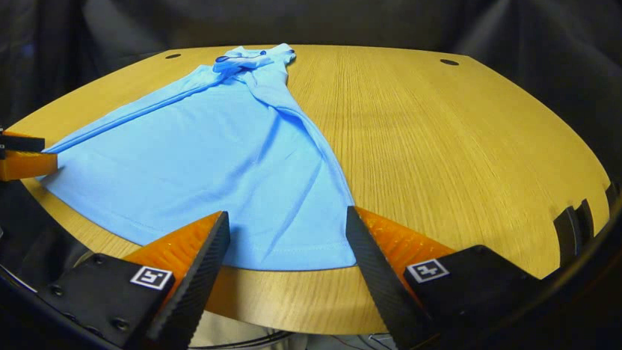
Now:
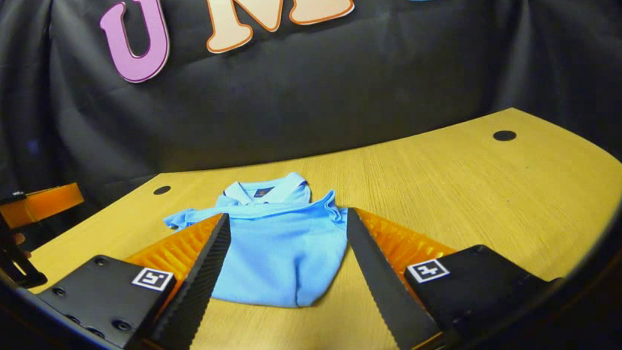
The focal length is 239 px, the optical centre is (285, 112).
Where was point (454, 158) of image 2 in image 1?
[402, 60]
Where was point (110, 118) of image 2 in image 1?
[140, 1]
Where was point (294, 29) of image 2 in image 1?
out of view
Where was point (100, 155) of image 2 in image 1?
[119, 34]
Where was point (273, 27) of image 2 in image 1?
out of view
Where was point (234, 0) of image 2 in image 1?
out of view
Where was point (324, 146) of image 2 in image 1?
[309, 40]
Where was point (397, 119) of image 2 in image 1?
[369, 32]
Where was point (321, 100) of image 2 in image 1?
[316, 5]
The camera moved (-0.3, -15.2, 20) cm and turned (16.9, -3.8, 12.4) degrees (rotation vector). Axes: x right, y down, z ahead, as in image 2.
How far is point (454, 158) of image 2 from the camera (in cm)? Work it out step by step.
In image 1: (402, 60)
Lens distortion: too large to triangulate
Depth ≈ 36.6 cm
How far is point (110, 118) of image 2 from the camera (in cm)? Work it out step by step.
In image 1: (140, 1)
Lens distortion: too large to triangulate
Depth ≈ 62.1 cm
